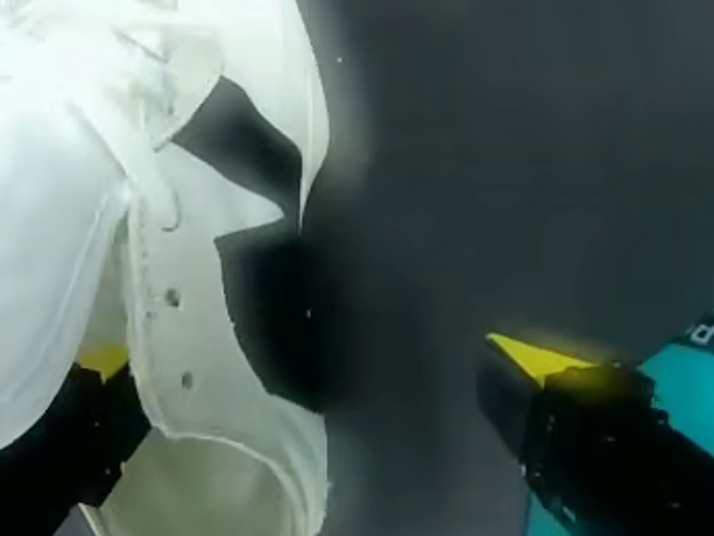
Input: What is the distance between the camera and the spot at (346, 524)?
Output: 227mm
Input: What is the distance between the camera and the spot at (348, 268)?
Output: 188mm
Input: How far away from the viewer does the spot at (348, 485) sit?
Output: 219mm
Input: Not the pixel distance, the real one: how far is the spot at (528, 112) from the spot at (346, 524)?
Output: 244mm
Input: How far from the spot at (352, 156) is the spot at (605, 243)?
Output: 152mm
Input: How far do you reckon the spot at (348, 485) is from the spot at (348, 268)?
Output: 124mm
